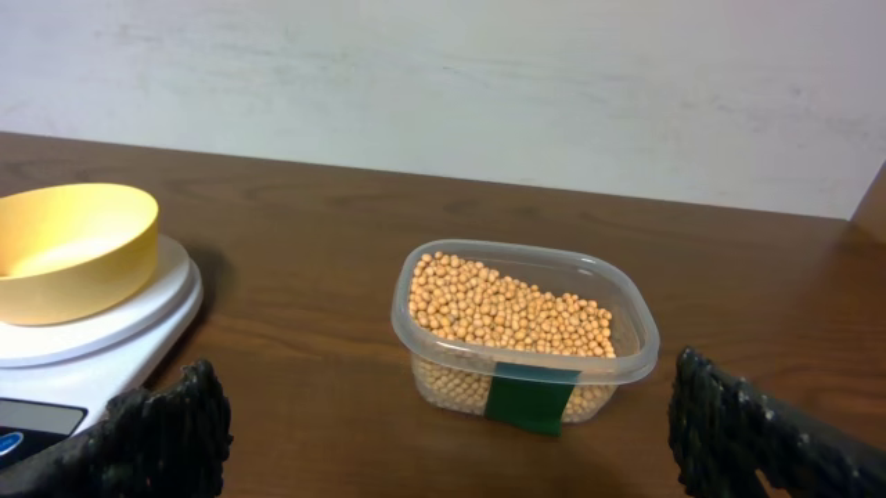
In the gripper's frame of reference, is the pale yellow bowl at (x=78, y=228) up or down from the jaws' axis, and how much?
5.3 cm down

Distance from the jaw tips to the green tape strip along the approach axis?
roughly 13.4 cm

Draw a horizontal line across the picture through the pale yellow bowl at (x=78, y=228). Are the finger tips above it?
no

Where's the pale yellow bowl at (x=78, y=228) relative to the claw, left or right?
left

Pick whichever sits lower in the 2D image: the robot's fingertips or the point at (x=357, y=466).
the point at (x=357, y=466)

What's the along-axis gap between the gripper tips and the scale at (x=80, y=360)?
roughly 14.4 cm

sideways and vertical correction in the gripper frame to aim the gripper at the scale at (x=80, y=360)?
21.9 cm left, 10.4 cm down

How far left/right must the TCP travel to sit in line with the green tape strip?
5.3 cm right

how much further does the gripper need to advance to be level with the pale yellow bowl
roughly 23.0 cm

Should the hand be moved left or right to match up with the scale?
left

